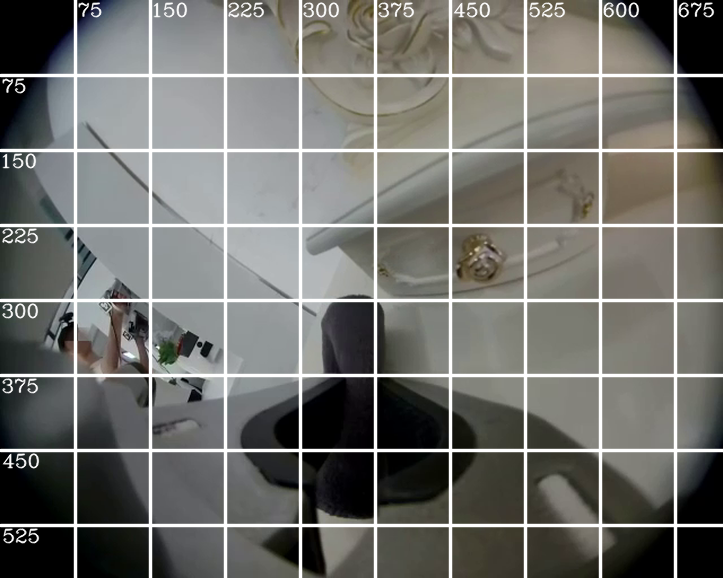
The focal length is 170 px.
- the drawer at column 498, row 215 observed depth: 6.1 centimeters
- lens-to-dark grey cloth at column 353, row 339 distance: 10.5 centimeters
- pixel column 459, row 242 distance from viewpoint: 7.9 centimeters
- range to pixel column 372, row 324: 11.1 centimeters
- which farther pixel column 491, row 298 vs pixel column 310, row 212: Pixel column 310, row 212
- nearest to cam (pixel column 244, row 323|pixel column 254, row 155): Pixel column 254, row 155
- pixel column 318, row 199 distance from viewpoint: 25.1 centimeters
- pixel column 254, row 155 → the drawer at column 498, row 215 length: 31.8 centimeters
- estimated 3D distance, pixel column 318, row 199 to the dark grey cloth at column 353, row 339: 23.8 centimeters
